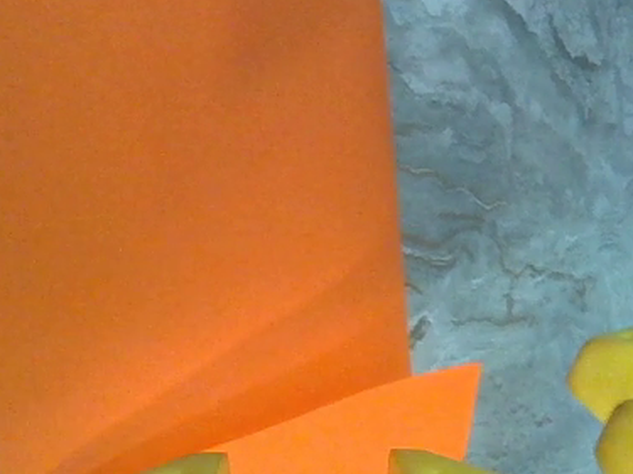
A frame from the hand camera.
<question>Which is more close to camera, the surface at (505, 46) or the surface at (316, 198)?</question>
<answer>The surface at (316, 198)</answer>
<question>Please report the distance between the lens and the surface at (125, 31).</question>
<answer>0.109 m</answer>
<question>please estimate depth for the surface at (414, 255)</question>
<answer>0.171 m</answer>
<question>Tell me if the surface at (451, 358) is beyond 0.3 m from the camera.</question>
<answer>No</answer>
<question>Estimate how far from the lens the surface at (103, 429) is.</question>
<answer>0.114 m</answer>
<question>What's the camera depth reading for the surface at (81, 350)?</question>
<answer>0.109 m</answer>
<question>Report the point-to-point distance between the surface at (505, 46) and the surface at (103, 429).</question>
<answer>0.148 m</answer>
